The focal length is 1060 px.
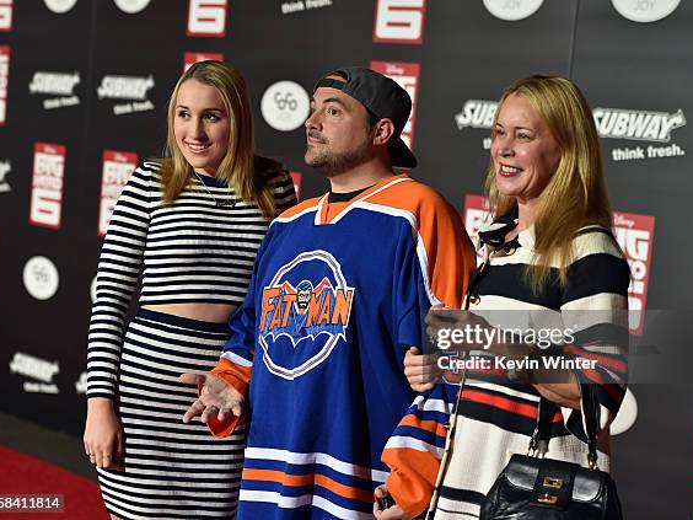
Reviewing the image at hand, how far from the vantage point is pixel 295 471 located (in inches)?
80.5

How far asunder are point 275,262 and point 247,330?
18 cm

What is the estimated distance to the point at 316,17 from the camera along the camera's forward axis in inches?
170

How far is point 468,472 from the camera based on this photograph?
1.77 meters

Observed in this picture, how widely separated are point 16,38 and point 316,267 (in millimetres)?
3996

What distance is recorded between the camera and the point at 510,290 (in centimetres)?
174

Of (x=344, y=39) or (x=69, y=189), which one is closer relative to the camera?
(x=344, y=39)

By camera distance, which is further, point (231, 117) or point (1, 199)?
point (1, 199)

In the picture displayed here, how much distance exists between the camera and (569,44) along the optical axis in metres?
3.51

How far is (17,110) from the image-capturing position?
551 centimetres

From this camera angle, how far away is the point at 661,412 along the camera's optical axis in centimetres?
330

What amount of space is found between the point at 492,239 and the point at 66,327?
3.80 meters

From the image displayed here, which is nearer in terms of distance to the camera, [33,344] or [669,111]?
[669,111]

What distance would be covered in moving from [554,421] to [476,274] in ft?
0.95

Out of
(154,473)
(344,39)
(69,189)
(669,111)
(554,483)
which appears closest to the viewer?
(554,483)

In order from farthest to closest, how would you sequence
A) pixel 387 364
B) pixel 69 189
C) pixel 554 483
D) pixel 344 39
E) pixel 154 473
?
pixel 69 189 > pixel 344 39 > pixel 154 473 > pixel 387 364 > pixel 554 483

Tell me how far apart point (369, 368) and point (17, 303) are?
3.92 meters

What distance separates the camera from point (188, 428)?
2392mm

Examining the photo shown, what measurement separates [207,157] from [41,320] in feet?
10.8

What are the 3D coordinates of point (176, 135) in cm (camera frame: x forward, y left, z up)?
(245, 39, 29)

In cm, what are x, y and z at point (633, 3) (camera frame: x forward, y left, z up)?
(334, -91, 81)

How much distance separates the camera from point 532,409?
1.73m

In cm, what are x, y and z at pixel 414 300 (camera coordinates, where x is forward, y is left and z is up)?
(197, -13, -8)
